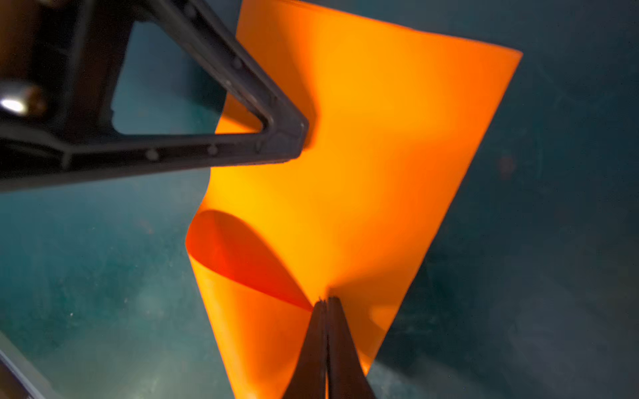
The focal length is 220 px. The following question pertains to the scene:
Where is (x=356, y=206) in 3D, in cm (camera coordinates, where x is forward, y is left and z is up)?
(8.6, -1.3, -0.8)

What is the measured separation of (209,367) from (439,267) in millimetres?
139

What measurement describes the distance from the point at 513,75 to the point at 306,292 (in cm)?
10.3

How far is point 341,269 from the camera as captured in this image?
0.091 meters

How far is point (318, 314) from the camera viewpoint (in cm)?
8.1

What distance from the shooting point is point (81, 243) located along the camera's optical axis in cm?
15.7

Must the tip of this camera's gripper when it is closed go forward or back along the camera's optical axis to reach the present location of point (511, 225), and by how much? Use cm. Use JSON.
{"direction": "back", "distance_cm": 2.2}

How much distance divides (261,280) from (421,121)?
0.286 feet

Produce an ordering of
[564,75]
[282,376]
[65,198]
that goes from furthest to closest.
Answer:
[65,198], [282,376], [564,75]

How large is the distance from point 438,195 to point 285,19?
3.34 inches

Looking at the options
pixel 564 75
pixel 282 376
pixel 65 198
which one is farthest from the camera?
pixel 65 198

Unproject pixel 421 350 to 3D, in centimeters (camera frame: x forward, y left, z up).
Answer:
(8.7, -3.8, -6.1)

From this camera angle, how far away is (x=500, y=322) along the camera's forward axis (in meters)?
0.077

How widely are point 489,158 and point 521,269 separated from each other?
0.036 meters

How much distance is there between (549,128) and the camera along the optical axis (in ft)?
0.217

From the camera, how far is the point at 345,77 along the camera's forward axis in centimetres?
8.3

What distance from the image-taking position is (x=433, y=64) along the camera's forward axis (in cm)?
7.3

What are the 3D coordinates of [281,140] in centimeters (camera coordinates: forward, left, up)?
(7.9, 1.5, 1.5)

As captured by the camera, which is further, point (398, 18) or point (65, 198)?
point (65, 198)

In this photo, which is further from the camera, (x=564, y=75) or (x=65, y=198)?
(x=65, y=198)

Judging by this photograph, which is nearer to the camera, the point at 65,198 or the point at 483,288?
the point at 483,288

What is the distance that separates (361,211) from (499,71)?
0.060m

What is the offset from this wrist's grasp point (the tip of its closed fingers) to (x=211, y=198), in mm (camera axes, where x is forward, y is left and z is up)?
(14, 53, 45)

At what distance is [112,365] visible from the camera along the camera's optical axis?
16.4cm

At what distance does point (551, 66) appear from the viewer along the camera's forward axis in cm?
6.4

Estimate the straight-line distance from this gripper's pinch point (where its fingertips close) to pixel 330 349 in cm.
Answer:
2.7

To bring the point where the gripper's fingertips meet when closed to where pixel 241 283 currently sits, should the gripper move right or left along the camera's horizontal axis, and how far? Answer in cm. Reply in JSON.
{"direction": "left", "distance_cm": 3.4}
